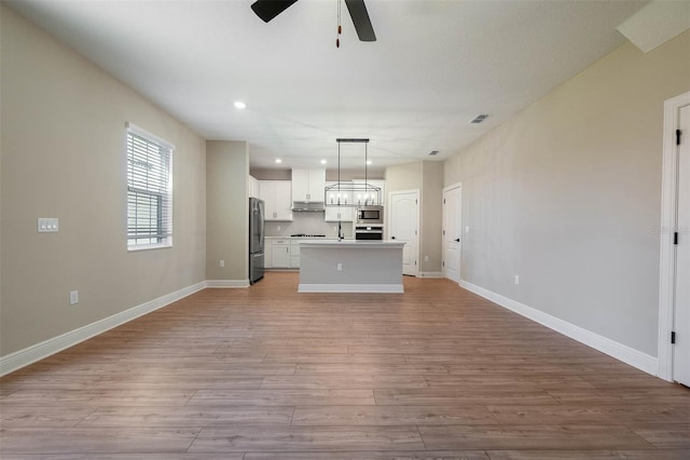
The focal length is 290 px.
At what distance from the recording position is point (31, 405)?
181 centimetres

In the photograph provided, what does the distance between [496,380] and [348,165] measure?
6051 mm

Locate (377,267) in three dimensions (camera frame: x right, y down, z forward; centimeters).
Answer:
(60, 67, 523)

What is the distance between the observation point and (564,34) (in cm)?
241

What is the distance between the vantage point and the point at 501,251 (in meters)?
4.35

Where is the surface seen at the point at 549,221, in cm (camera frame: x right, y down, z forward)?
(239, -9, 337)

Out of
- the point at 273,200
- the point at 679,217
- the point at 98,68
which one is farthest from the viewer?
the point at 273,200

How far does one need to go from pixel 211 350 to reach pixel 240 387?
0.80 meters

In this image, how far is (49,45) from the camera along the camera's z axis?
2510 mm

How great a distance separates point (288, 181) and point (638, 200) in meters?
6.68

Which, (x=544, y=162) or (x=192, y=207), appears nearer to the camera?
(x=544, y=162)

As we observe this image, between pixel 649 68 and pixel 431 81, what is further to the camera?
pixel 431 81

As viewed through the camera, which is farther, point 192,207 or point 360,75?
point 192,207

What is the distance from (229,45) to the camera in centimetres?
262

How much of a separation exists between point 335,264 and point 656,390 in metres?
4.01

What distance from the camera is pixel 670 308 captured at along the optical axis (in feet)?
7.09

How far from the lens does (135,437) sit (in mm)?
1550

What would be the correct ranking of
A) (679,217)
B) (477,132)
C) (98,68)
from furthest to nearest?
(477,132) → (98,68) → (679,217)

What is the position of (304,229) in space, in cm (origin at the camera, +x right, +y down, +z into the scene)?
(-113, -2, 809)

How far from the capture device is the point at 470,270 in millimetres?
5391

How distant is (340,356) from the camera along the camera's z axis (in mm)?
2539

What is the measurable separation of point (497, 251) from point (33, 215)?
5.37m

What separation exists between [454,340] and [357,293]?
2368 millimetres
